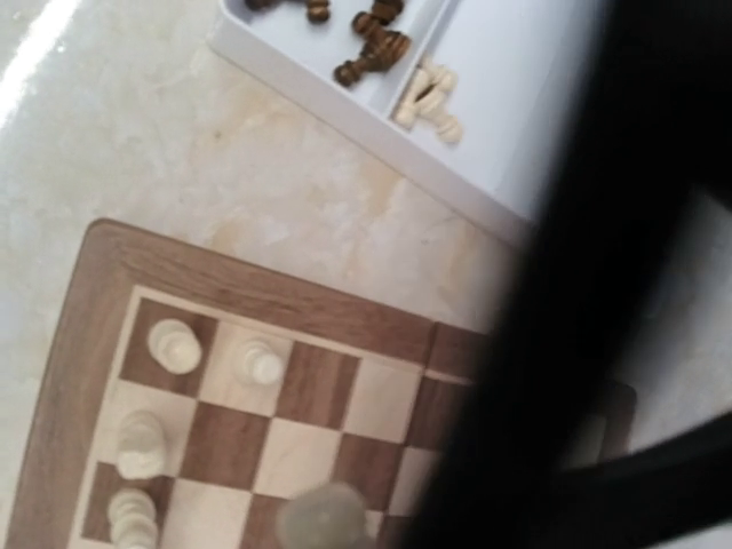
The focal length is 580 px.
Query: How far away from the viewer does the point at (351, 87) sit? (in inches) Digits only.
Result: 10.2
Query: How far into the scene is the point at (349, 388), counting from the camera? (in inches) Digits only.
Result: 9.1
Query: depth from camera for the point at (716, 351)
(in inches) Digits only.
Result: 14.6
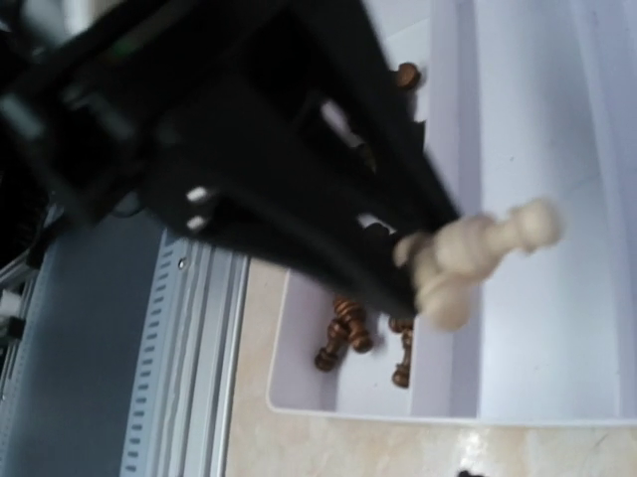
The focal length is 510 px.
Query: How far away from the viewer does the point at (591, 273) sit? (in inches) Digits only.
Result: 7.6
Query: How far into the scene is the point at (394, 284), counting from the camera? (in inches) Digits only.
Result: 4.8
Query: depth from camera for the point at (156, 285)
(in inches) Digits only.
Result: 17.5
